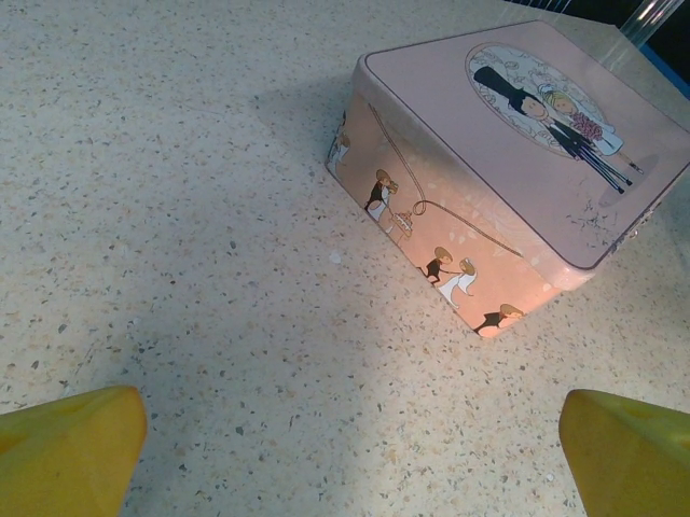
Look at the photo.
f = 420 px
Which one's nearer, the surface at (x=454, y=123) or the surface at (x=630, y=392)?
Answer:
the surface at (x=454, y=123)
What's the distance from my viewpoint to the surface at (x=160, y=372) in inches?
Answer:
7.9 in
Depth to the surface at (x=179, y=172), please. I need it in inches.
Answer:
10.5 in
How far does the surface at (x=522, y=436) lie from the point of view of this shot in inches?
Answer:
9.4 in
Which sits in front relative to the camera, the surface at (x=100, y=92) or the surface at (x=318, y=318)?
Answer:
the surface at (x=318, y=318)
